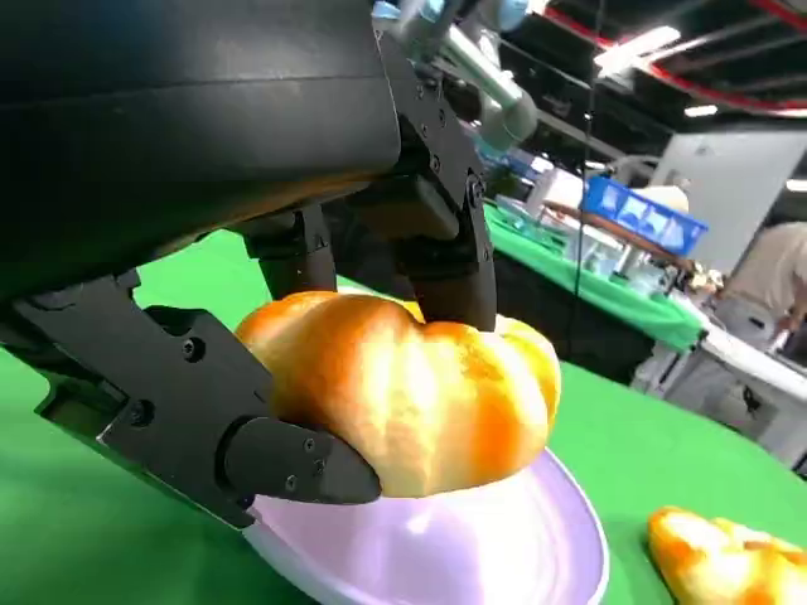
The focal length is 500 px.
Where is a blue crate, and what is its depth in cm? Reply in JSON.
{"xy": [673, 230], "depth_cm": 92.2}
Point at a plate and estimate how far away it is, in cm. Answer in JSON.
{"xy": [517, 541], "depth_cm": 22.6}
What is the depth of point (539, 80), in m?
5.24
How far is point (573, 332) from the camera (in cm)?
90.3
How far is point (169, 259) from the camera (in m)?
0.36
